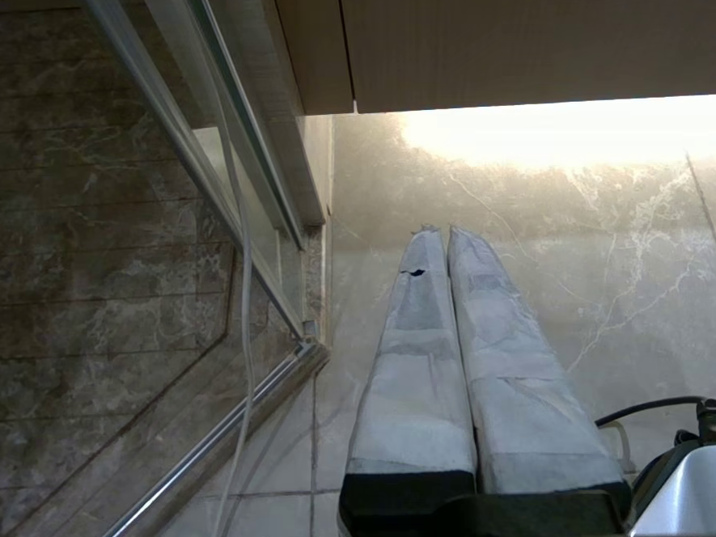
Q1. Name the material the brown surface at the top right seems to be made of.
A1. Wood or wood-look laminate

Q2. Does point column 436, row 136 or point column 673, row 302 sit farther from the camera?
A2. Point column 436, row 136.

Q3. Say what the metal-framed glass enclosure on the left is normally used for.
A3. It is normally used to keep shower water from splashing into the rest of the bathroom.

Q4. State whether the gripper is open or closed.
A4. The gripper is closed or very nearly closed, with only a thin gap between its fingers.

